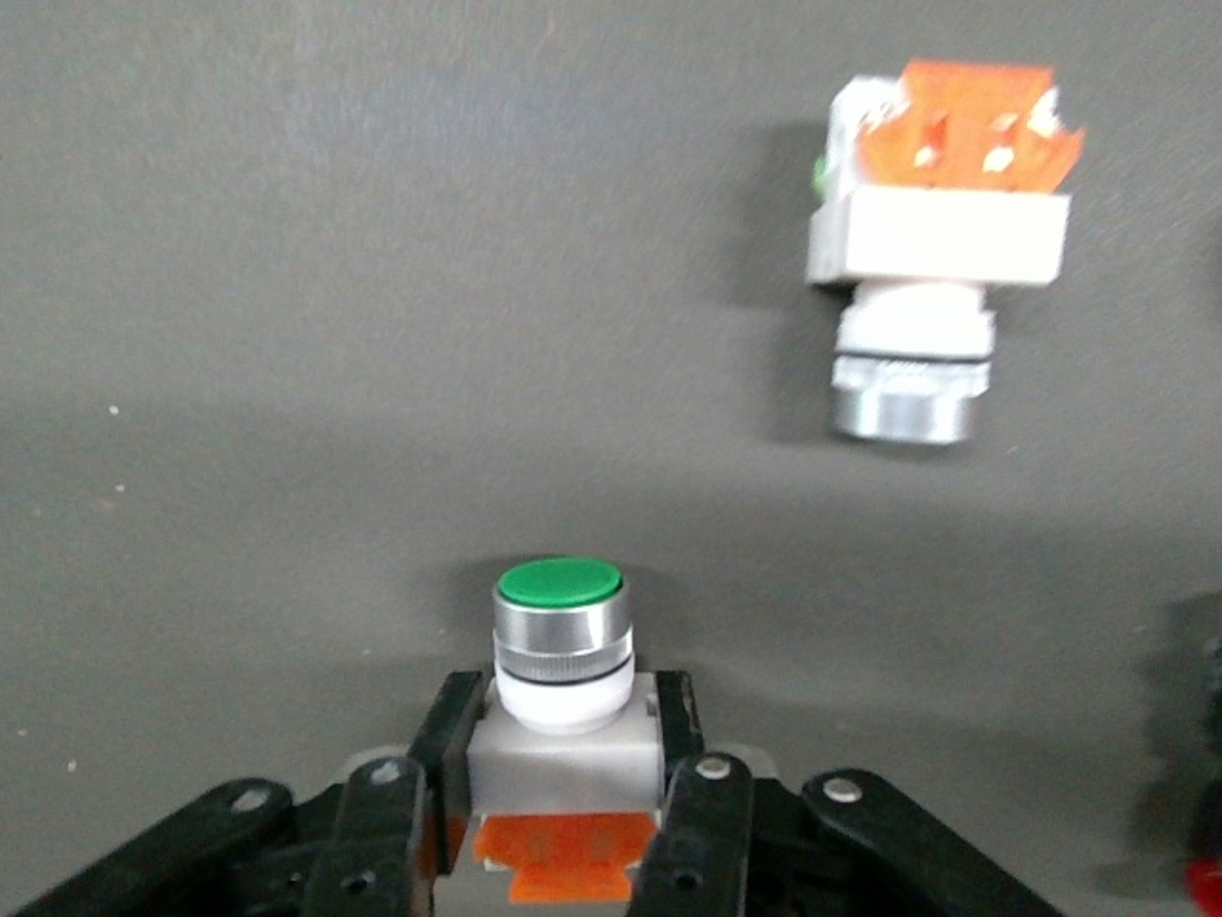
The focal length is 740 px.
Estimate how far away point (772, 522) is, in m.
0.165
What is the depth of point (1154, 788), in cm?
17.9
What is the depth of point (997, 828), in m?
0.180
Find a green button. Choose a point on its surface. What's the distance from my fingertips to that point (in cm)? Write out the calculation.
Where the fingertips would meet: pixel (570, 746), depth ≈ 16.4 cm
Green button: pixel (558, 581), depth ≈ 14.7 cm
Ahead = object depth - fingertip depth = 14.7 - 16.4 = -1.7 cm
Right of the fingertips ≈ -0.1 cm
Down from the fingertips ≈ -3.9 cm
Total distance = √(ahead² + right² + down²) = √((-1.7)² + (-0.1)² + (-3.9)²) = 4.3 cm
